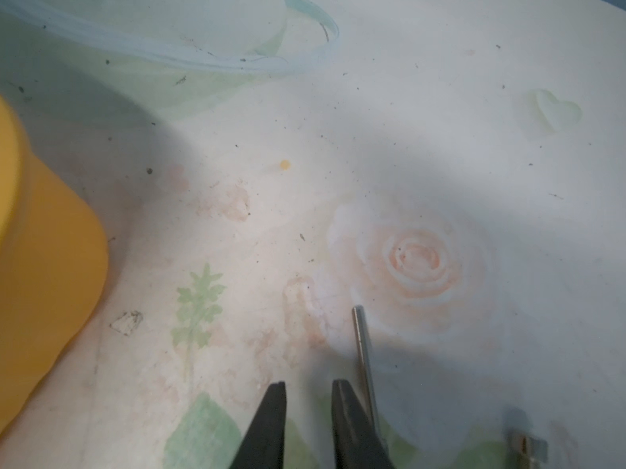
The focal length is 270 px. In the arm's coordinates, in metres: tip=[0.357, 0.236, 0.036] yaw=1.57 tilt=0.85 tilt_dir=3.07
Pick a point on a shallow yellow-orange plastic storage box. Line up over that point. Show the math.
Shallow yellow-orange plastic storage box: pixel (8, 296)
Spot straight below the gripper: (298, 384)
Offset right in the image ~ -0.083 m
Offset up in the image ~ 0.025 m
Image right, in the arm's axes = (cos(yaw), sin(yaw)) = (cos(1.57), sin(1.57)) = (0.001, 1.000)
Image up, in the arm's axes = (-sin(yaw), cos(yaw)) = (-1.000, 0.001)
Move = offset right * image right + offset up * image up = -0.083 * (0.001, 1.000) + 0.025 * (-1.000, 0.001) = (-0.025, -0.083) m
New position = tip + move = (0.357, 0.236) + (-0.025, -0.083) = (0.332, 0.153) m
Distance to move = sqrt((-0.025)**2 + (-0.083)**2) = 0.087 m
Lined up to begin with (within 0.02 m)? 0.087 >= 0.02, so no
